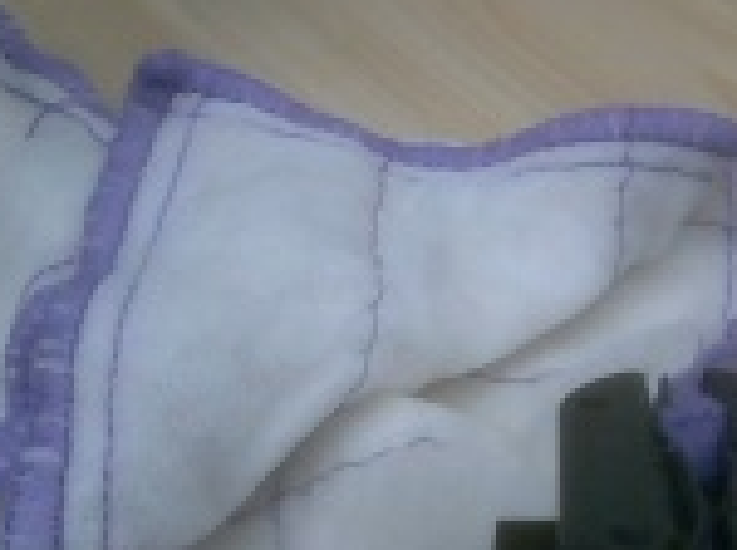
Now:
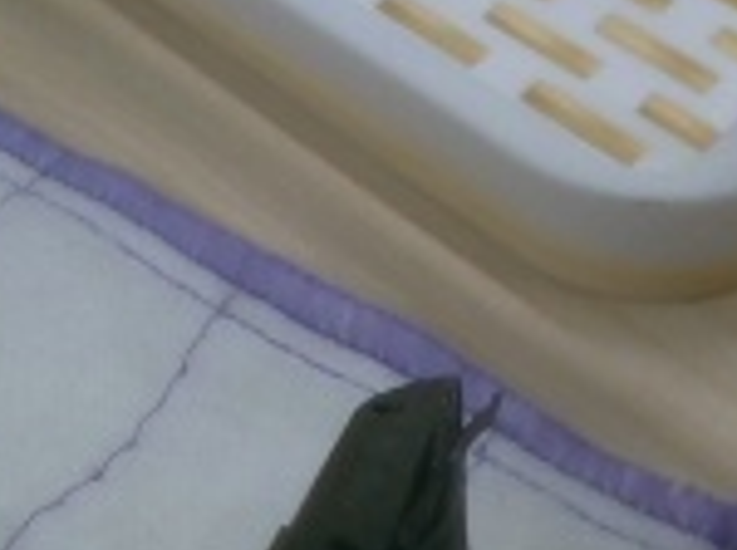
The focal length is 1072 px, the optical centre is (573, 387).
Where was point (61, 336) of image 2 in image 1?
[567, 36]
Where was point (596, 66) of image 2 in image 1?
out of view
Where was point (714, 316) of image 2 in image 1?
out of view
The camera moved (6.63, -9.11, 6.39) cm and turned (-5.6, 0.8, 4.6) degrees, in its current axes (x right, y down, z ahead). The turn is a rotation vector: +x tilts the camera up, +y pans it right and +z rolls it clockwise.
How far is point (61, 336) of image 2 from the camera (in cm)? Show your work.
In image 1: (567, 36)
Lens distortion: small
Corrected for the turn = (567, 36) rotated by (5.6, -0.8, -4.6) degrees = (518, -82)
Disparity in x = 518 - 61 = 457 px
Pixels from centre = 518 - 573 = -55 px
Depth = (focal length * move right - pixels from centre * move ahead) / disparity = (1072 * 6.63 - (-55) * 6.39) / 457 = (7107.36 - (-351.45)) / 457 = 7458.81 / 457 = 16.3 cm
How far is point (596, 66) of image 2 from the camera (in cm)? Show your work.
In image 1: out of view, so can't triangulate
Depth ≈ 16.8 cm
